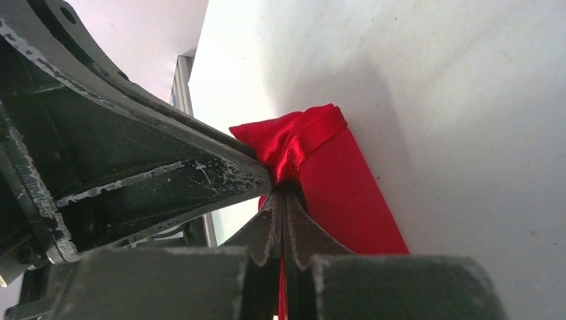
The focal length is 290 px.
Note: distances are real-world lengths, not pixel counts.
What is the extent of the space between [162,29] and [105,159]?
0.364m

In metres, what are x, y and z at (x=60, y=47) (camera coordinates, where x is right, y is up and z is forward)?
(-0.081, 0.041, 0.102)

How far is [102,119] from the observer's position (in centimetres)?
10.7

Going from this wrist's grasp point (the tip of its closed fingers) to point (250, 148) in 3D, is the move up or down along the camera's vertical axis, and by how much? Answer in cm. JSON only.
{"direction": "up", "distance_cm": 2.2}

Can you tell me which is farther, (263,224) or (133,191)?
(133,191)

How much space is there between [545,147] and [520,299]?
0.039m

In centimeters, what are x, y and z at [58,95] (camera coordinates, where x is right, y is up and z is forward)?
(-8.0, 2.3, 10.0)

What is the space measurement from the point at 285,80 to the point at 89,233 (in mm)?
124

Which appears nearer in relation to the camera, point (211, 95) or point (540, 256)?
point (540, 256)

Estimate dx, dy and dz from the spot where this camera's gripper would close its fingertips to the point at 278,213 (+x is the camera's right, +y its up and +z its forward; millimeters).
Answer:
(-1, -3, -44)

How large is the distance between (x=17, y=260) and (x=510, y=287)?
0.149 meters

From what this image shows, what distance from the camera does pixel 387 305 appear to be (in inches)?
1.18

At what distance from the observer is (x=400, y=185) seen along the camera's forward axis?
10.3cm

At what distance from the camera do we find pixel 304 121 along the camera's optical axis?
0.121m

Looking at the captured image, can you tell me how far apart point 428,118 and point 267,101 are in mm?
118

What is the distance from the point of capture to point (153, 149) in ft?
0.375

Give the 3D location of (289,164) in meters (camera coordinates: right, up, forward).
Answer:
(0.002, -0.002, 0.122)

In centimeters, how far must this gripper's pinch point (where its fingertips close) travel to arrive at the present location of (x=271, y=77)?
8.0

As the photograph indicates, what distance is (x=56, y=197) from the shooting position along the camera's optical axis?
3.99 inches

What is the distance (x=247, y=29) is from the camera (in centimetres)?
21.9

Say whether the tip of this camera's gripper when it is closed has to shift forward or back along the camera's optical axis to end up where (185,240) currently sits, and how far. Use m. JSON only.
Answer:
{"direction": "forward", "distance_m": 0.184}

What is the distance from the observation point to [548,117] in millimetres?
67

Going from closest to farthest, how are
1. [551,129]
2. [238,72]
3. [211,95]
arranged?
[551,129], [238,72], [211,95]

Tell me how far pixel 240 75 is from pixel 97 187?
152 mm

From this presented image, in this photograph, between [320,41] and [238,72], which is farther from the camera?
[238,72]

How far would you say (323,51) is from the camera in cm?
14.0

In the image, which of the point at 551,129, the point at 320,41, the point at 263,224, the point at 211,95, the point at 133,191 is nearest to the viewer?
the point at 551,129
